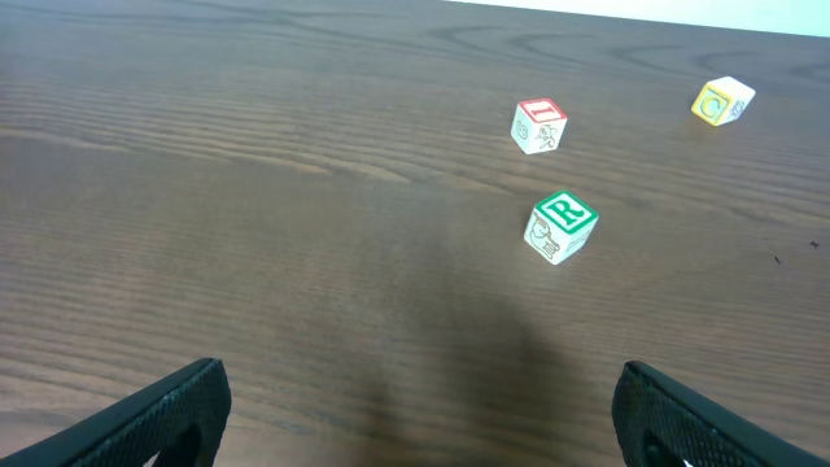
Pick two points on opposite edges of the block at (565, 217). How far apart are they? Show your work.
Real size ≈ 4.2 cm
Edge pixels: (537, 251), (581, 200)
Apparent size = √((581 − 537)² + (251 − 200)²) = 67 px
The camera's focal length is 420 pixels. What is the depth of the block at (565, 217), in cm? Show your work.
Distance from the camera = focal length × real size ÷ apparent size = 420 × 4.2 ÷ 67 = 26.3 cm
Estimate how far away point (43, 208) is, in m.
0.284
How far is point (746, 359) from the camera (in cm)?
23.6
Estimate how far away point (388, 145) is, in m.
0.343
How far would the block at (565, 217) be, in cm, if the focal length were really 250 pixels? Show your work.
Distance from the camera = focal length × real size ÷ apparent size = 250 × 4.2 ÷ 67 = 15.7 cm
